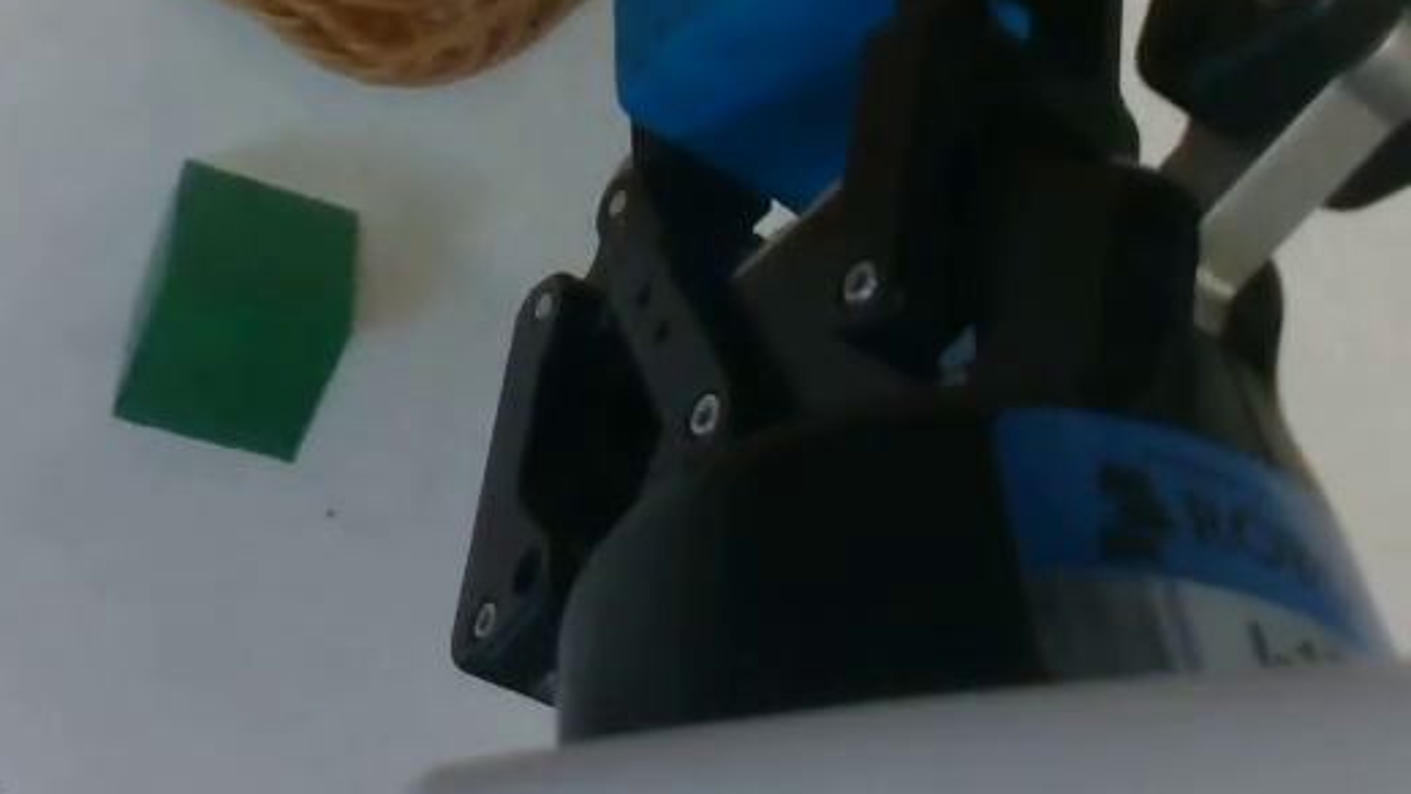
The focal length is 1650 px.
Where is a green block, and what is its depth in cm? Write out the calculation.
Position in the image: (248, 297)
Edges: (206, 439), (285, 191)
Apparent size = √((285 - 206)² + (439 - 191)²) = 260 px
Physical size ≈ 6.8 cm
Distance = focal length · physical size / apparent size = 1650 · 6.8 / 260 = 43.2 cm
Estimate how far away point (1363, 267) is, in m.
0.485
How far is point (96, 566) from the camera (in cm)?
52.5
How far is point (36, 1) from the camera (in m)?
0.409
